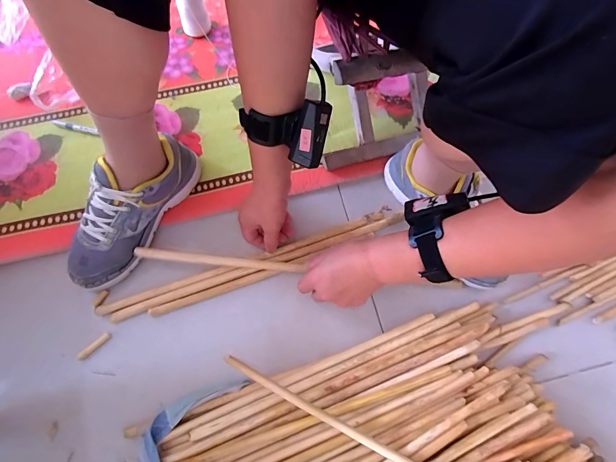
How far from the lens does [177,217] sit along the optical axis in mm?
538

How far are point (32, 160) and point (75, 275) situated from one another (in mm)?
252

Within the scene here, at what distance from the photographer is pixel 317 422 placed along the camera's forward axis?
39.6cm

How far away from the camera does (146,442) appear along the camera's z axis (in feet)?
1.27

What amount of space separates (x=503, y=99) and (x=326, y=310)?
1.213 feet

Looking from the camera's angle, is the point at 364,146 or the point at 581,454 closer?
the point at 581,454

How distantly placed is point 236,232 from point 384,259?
39.3cm

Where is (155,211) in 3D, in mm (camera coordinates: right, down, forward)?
(-226, -29, 490)

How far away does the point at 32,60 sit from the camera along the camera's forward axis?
0.66 metres

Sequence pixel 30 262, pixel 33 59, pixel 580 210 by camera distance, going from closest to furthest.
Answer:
pixel 580 210
pixel 30 262
pixel 33 59

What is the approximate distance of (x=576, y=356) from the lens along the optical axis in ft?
1.57

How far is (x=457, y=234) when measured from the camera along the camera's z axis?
0.31 metres

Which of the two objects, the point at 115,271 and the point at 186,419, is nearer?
the point at 186,419

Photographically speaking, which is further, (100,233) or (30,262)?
(30,262)

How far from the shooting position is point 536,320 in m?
0.46

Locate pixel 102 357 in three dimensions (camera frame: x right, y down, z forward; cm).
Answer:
(-27.8, 17.1, 44.8)

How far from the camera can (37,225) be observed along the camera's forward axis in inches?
19.75

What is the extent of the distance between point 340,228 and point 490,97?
360mm

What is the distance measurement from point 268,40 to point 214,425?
1.404 ft

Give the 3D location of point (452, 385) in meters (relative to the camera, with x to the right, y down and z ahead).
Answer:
(0.178, 0.189, 0.406)

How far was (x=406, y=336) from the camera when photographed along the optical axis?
44.8 centimetres

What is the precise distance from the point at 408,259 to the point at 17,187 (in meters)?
0.60

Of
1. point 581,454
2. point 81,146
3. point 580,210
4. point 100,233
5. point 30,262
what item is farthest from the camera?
point 81,146
